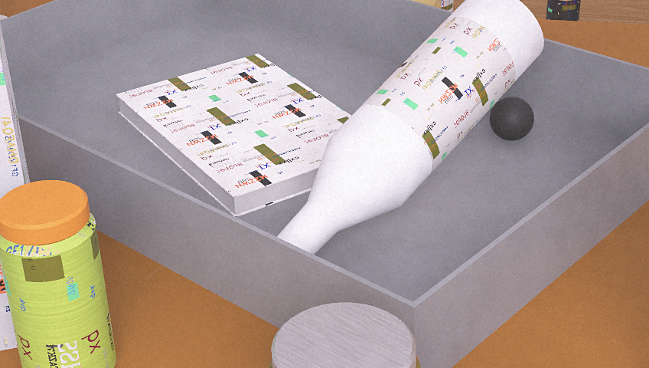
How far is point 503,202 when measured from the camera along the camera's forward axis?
94.9cm

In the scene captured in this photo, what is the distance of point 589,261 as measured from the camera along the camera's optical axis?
87.7 cm

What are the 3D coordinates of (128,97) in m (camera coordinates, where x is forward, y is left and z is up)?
(1.092, 0.187, 0.082)

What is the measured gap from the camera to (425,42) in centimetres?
92.1

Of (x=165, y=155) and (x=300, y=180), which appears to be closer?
(x=300, y=180)

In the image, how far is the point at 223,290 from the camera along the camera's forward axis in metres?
0.846

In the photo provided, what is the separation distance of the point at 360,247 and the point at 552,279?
15.0 centimetres

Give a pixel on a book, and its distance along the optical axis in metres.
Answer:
[238,129], 1.029 metres

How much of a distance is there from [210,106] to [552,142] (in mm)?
315

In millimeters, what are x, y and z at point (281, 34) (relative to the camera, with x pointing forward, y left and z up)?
(1260, 47, 163)

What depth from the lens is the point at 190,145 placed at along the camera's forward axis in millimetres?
1007

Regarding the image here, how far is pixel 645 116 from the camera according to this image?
101.1cm

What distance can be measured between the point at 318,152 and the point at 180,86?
19.3 cm

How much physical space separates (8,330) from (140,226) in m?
0.137

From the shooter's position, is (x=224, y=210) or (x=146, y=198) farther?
(x=224, y=210)

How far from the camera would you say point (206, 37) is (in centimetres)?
126.0

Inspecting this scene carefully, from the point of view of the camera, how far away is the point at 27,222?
27.33 inches

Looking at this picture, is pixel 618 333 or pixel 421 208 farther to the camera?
pixel 421 208

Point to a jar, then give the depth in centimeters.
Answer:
[55, 277], 70.8 centimeters
